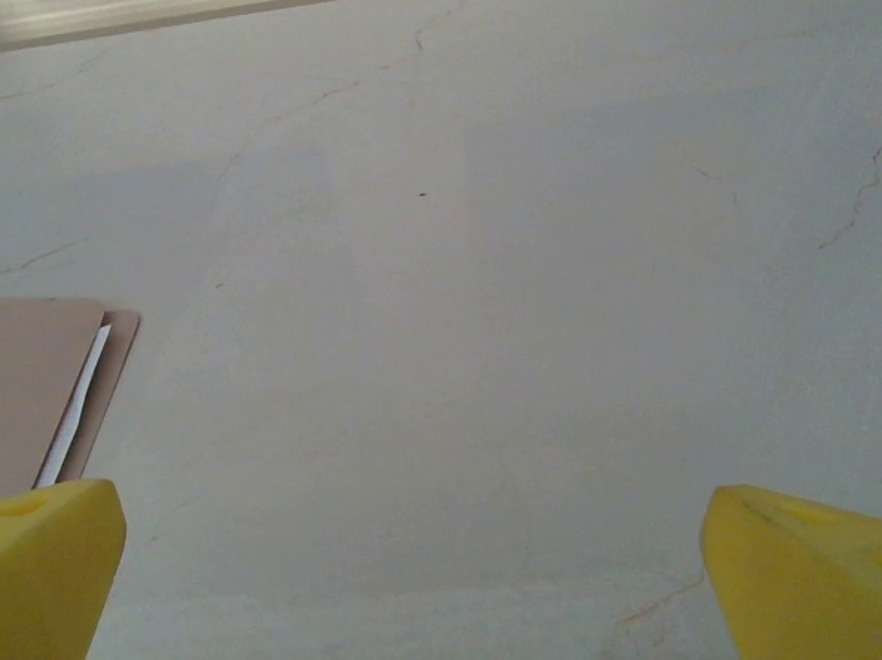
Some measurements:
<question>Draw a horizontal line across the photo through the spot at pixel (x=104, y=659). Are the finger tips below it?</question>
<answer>no</answer>
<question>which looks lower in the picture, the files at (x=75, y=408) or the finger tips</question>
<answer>the finger tips</answer>
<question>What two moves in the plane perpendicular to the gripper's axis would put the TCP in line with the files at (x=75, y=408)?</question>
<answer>left 4.6 inches, down 2.0 inches</answer>
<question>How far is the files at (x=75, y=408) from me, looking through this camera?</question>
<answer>approximately 7.9 inches</answer>
